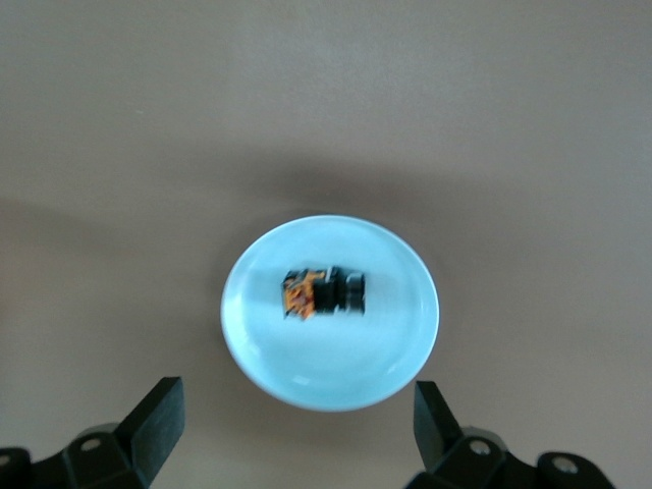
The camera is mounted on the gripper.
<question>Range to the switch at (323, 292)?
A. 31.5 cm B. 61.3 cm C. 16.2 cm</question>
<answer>A. 31.5 cm</answer>
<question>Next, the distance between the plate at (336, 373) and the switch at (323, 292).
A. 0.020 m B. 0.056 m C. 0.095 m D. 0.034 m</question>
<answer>C. 0.095 m</answer>
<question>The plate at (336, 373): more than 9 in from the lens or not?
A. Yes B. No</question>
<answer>A. Yes</answer>
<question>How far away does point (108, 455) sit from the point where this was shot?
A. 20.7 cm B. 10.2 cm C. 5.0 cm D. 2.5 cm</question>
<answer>B. 10.2 cm</answer>
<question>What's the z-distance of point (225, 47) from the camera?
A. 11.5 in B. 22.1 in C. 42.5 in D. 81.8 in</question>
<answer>A. 11.5 in</answer>
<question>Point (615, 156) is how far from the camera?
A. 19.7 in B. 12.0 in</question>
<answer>B. 12.0 in</answer>
